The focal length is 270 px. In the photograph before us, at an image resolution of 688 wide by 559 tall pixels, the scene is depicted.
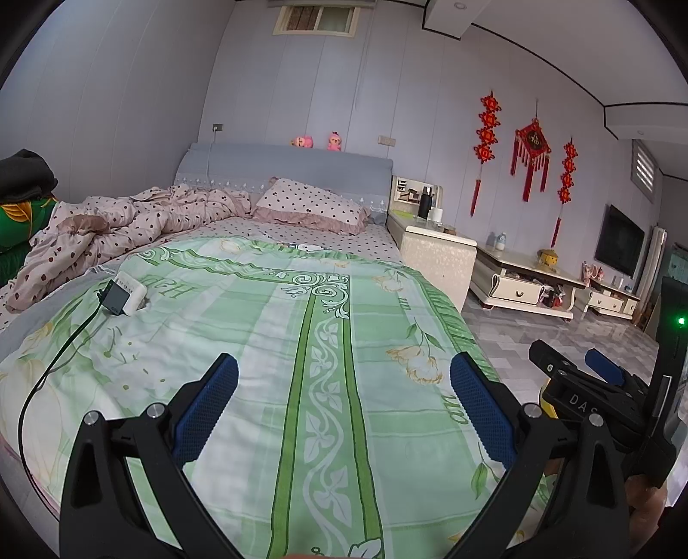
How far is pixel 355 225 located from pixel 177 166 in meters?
1.893

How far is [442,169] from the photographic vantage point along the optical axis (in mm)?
2288

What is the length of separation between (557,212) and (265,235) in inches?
125.00

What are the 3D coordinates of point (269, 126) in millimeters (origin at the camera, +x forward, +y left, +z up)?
(2194, 736, 1493)

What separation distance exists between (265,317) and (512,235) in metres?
2.845

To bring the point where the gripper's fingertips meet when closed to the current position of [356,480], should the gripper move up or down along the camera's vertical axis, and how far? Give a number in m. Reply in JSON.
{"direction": "down", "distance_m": 0.178}

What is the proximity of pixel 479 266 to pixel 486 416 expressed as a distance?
2480 millimetres

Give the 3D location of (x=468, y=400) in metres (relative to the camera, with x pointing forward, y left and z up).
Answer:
(0.093, -0.051, -0.050)

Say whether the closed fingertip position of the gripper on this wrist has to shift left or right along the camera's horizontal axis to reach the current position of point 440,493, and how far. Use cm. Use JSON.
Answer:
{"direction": "right", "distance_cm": 10.3}

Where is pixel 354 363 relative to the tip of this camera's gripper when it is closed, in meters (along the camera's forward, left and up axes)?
(0.312, -0.017, -0.111)

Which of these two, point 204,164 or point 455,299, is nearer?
point 455,299

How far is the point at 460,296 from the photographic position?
1468 millimetres

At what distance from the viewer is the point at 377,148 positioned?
7.398ft

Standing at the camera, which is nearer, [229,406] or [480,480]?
[480,480]

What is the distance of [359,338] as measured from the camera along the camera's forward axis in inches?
20.20

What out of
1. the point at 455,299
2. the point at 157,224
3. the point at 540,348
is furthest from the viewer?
the point at 455,299

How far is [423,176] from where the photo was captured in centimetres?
232.4

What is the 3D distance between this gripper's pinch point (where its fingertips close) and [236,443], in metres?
0.224

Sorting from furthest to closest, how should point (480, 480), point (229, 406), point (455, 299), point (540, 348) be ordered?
point (455, 299) > point (229, 406) > point (480, 480) > point (540, 348)

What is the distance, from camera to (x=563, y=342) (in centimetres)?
164.8

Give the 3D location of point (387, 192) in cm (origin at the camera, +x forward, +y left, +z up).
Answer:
(208.9, -34.6, 71.9)

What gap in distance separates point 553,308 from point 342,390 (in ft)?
8.795

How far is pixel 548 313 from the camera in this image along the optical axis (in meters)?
2.025

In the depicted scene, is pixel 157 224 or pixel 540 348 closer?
pixel 540 348

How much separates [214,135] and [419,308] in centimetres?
271.2

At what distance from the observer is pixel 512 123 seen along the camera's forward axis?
2028mm

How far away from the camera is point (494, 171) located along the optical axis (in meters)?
2.249
